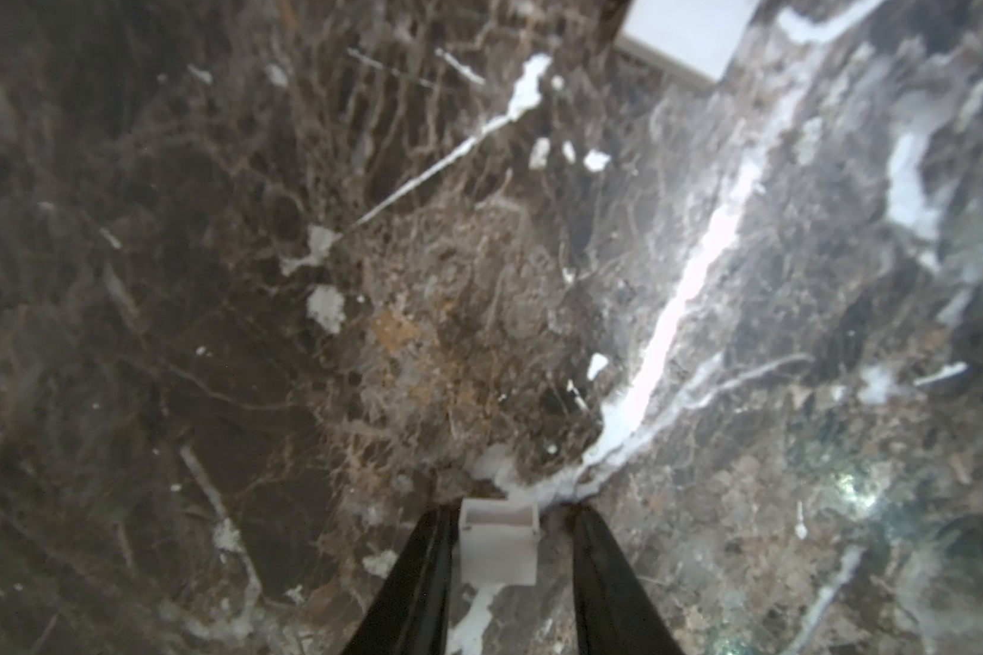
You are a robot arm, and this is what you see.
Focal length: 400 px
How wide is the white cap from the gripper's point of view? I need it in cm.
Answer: ~1.9 centimeters
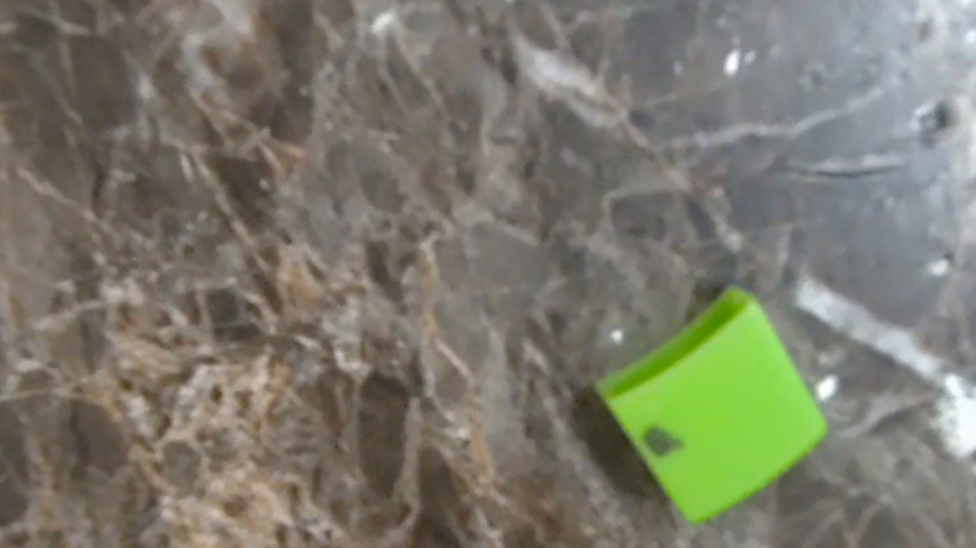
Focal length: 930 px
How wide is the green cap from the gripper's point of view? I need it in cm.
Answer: ~1.8 centimeters
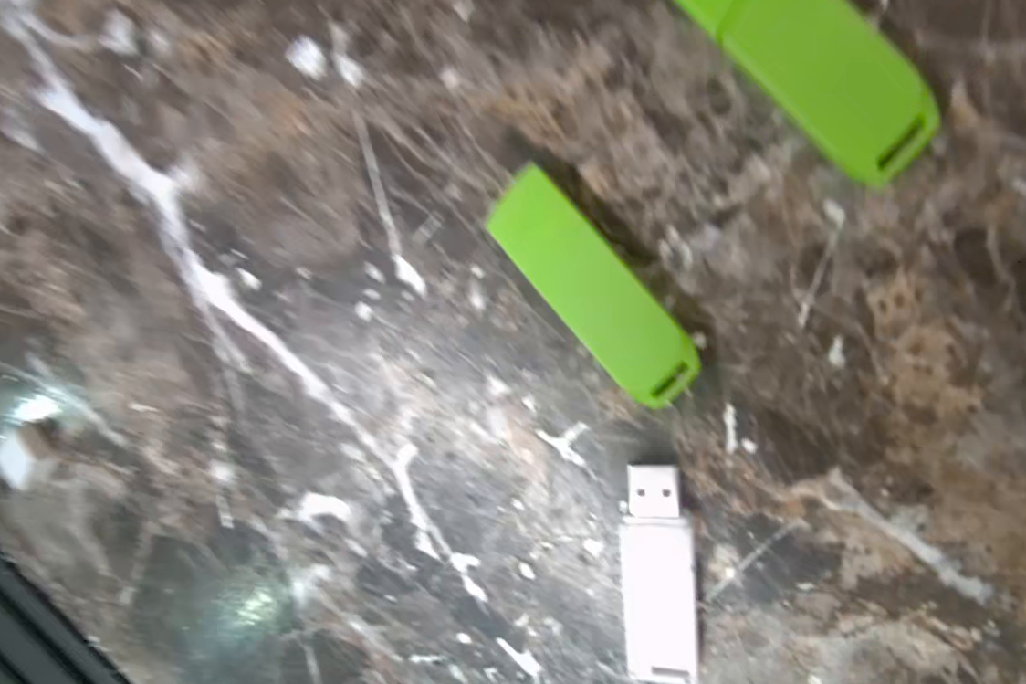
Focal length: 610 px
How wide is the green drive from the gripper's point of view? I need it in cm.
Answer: ~1.9 centimeters
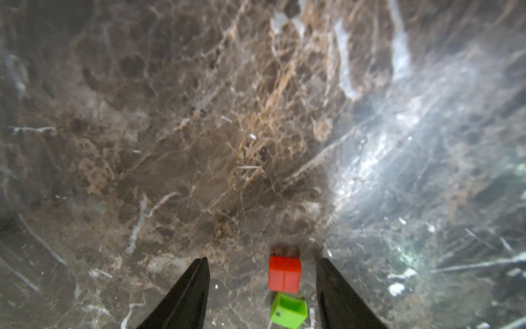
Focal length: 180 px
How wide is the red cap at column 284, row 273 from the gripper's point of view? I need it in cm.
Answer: ~1.6 centimeters
